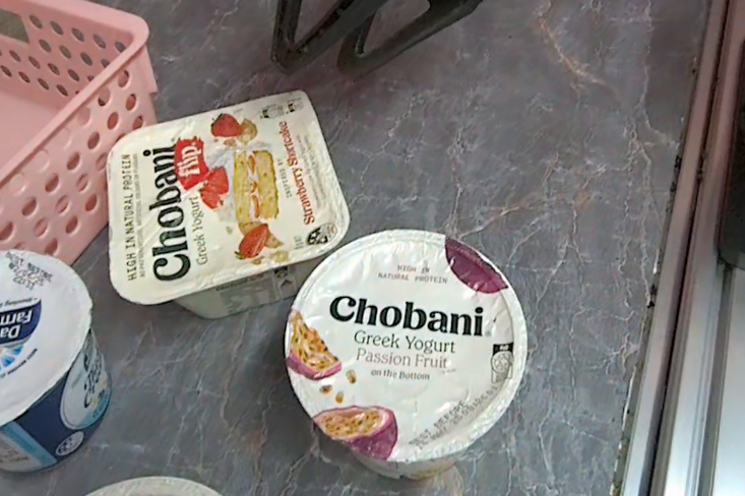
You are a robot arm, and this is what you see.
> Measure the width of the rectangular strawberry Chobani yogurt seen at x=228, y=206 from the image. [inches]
4.3 inches
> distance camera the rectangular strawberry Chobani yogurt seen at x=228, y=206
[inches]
13.3 inches
